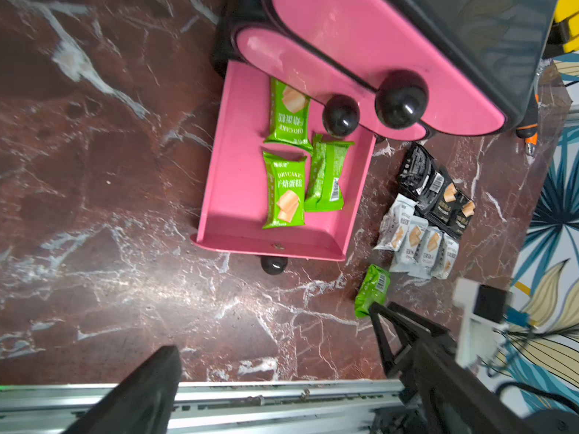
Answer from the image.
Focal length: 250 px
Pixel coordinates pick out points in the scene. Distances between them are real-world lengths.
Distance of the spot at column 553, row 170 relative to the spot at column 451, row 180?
49.4 cm

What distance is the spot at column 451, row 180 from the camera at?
42.8 cm

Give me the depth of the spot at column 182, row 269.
25.8 cm

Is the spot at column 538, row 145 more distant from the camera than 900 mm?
No

